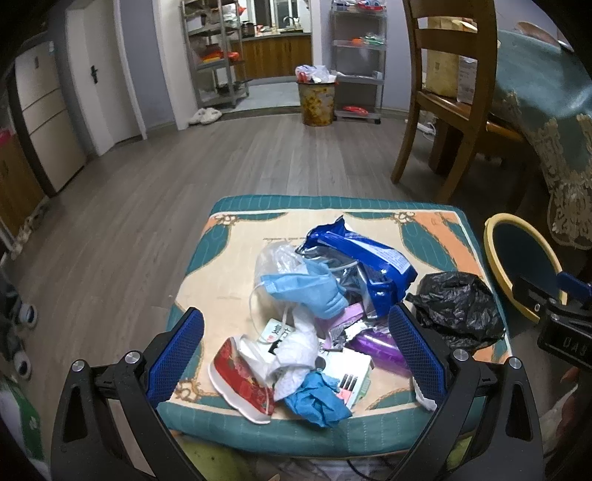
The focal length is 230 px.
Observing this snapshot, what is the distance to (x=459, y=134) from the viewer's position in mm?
720

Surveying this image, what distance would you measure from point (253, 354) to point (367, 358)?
0.121 metres

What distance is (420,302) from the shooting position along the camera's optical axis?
224 millimetres

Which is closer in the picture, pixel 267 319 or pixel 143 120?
pixel 267 319

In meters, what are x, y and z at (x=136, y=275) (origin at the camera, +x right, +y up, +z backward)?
(-0.529, -0.104, -0.613)

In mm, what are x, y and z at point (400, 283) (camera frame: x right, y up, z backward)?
(113, -43, -228)

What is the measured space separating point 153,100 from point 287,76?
2.053m

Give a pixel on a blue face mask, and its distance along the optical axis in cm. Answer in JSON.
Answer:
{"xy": [307, 289], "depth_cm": 21.4}

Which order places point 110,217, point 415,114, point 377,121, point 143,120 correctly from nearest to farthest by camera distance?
point 415,114, point 110,217, point 377,121, point 143,120

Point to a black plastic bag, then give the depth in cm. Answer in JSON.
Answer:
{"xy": [457, 307], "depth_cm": 20.6}

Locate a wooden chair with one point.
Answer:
(484, 74)

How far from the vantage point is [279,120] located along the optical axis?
1.415 m

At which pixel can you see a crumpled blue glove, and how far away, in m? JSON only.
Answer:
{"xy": [318, 400], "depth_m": 0.159}

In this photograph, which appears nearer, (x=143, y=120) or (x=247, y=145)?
(x=247, y=145)

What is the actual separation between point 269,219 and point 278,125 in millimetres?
1188

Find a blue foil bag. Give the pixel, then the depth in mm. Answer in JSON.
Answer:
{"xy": [366, 259], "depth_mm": 248}

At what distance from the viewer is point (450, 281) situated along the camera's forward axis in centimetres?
24.8

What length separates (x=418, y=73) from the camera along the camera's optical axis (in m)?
0.511

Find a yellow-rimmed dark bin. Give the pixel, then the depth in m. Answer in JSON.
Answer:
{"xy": [492, 244], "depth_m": 0.289}

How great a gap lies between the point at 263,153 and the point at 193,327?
1092 mm

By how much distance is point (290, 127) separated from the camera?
1.296m

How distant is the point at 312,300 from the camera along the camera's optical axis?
213mm

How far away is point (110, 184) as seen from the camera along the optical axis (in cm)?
109.6
